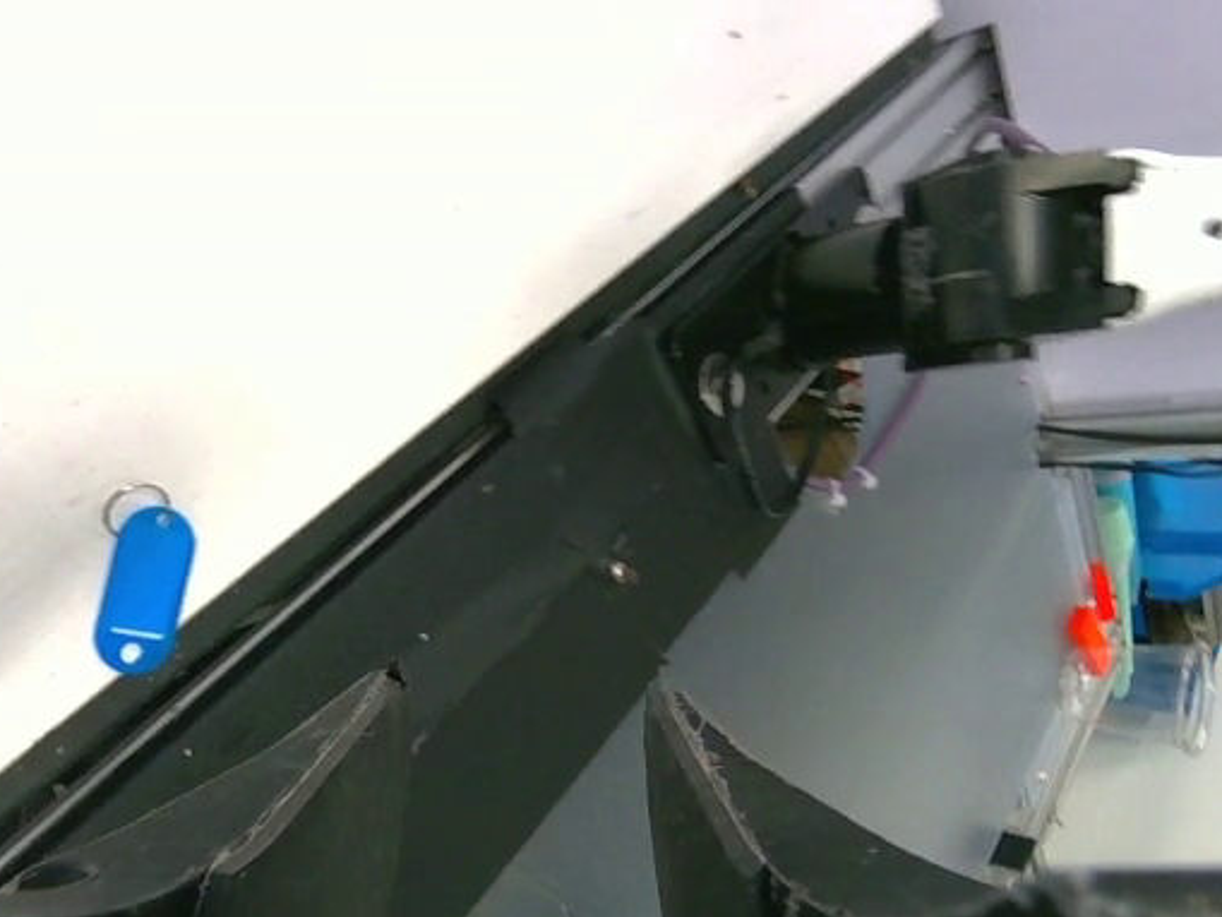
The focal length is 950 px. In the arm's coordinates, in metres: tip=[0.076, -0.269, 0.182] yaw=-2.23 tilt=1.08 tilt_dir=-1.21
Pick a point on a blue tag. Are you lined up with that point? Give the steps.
Blue tag: at (157, 541)
Where the gripper would land if it went straight down: (139, 630)
Gap right in the image ≈ 0.005 m
Gap up in the image ≈ 0.025 m
Image right, in the arm's axes = (cos(yaw), sin(yaw)) = (cos(-2.23), sin(-2.23)) = (-0.612, -0.790)
Image up, in the arm's axes = (-sin(yaw), cos(yaw)) = (0.790, -0.612)
Move = gap right × image right + gap up × image up = 0.005 × (-0.612, -0.790) + 0.025 × (0.790, -0.612) = (0.017, -0.019) m
Target = tip + move = (0.076, -0.269) + (0.017, -0.019) = (0.093, -0.288) m
Length of the move = √(0.017² + (-0.019)²) = 0.025 m
Lined up (within 0.02 m)? 0.025 ≥ 0.02, so no
